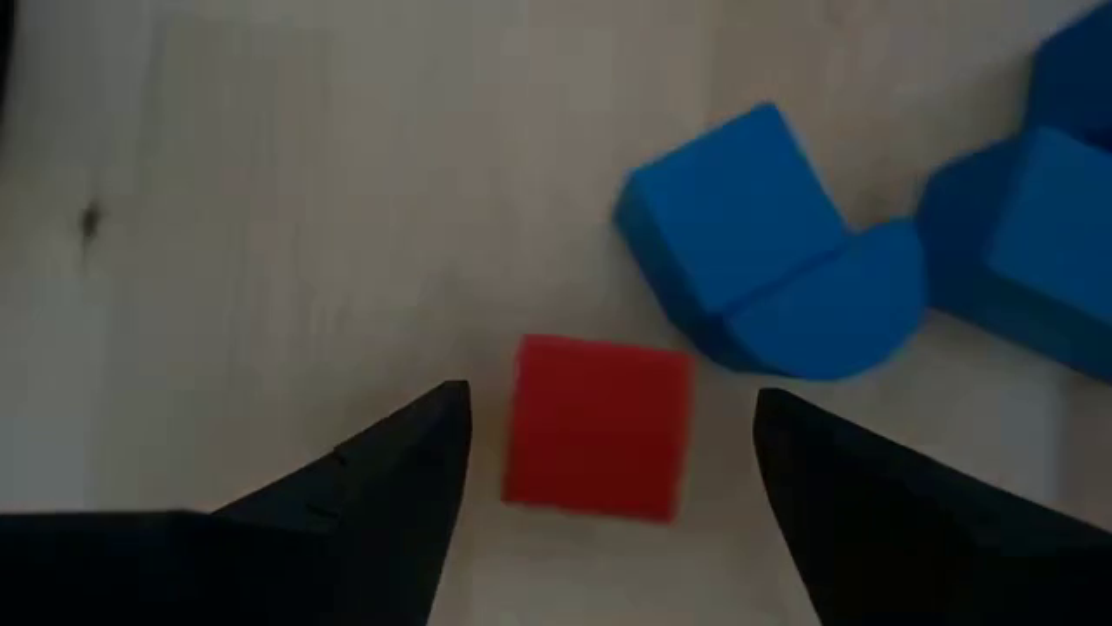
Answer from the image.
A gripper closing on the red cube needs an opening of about 3.1 centimetres.
